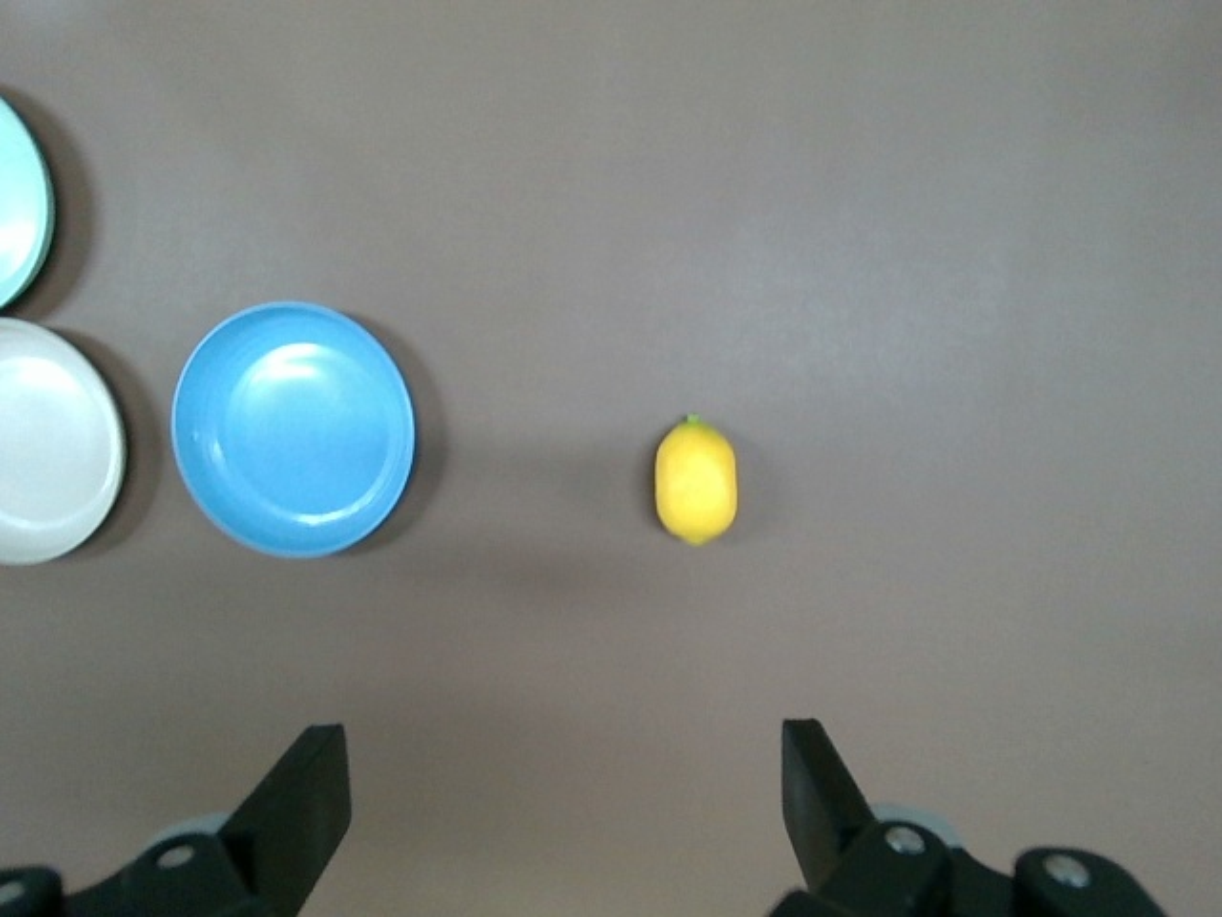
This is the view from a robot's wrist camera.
Input: Could you estimate how far the blue plate @ (294, 421) is from the camera? No need to be exact.
Output: Measured from the camera, the blue plate @ (294, 421) is 59 cm away.
Input: Okay, and how long is the dimpled lemon @ (694, 467)? No need to be exact.
Output: The overall length of the dimpled lemon @ (694, 467) works out to 9 cm.
Input: Please check if the blue plate @ (294, 421)'s width goes beyond 40 cm. True or false?
Output: false
Input: What does the dimpled lemon @ (694, 467) measure across? No need to be exact.
Output: The physical width of the dimpled lemon @ (694, 467) comes out to 6 cm.
